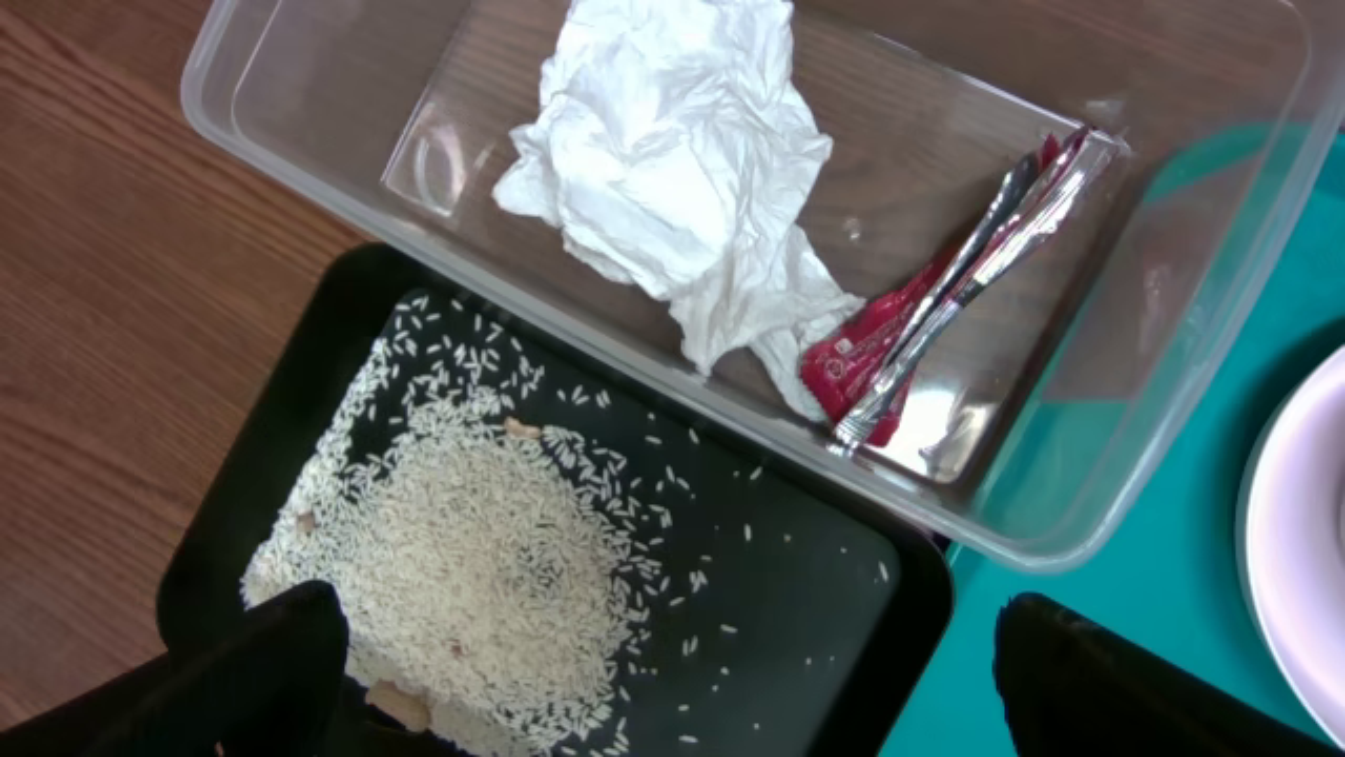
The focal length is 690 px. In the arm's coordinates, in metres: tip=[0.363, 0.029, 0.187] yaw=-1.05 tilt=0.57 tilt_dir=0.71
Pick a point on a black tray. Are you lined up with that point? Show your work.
Black tray: at (818, 610)
Spot straight below the gripper: (725, 507)
Offset right in the picture ≈ 0.038 m
Offset up in the picture ≈ -0.040 m
Picture right, in the arm's axes = (cos(yaw), sin(yaw)) = (cos(-1.05), sin(-1.05)) = (0.498, -0.867)
Picture up, in the arm's axes = (-sin(yaw), cos(yaw)) = (0.867, 0.498)
Move = offset right * picture right + offset up * picture up = 0.038 * (0.498, -0.867) + (-0.040) * (0.867, 0.498) = (-0.016, -0.053) m
Target = tip + move = (0.363, 0.029) + (-0.016, -0.053) = (0.347, -0.024) m
Length of the move = sqrt((-0.016)^2 + (-0.053)^2) = 0.055 m
Lined up (within 0.02 m)? 0.055 >= 0.02, so no
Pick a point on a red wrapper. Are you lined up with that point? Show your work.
Red wrapper: at (948, 295)
Spot straight below the gripper: (725, 507)
Offset right in the picture ≈ 0.079 m
Offset up in the picture ≈ 0.079 m
Picture right, in the arm's axes = (cos(yaw), sin(yaw)) = (cos(-1.05), sin(-1.05)) = (0.498, -0.867)
Picture up, in the arm's axes = (-sin(yaw), cos(yaw)) = (0.867, 0.498)
Move = offset right * picture right + offset up * picture up = 0.079 * (0.498, -0.867) + 0.079 * (0.867, 0.498) = (0.108, -0.029) m
Target = tip + move = (0.363, 0.029) + (0.108, -0.029) = (0.471, 0.000) m
Length of the move = sqrt(0.108^2 + (-0.029)^2) = 0.112 m
Lined up (within 0.02 m)? 0.112 >= 0.02, so no
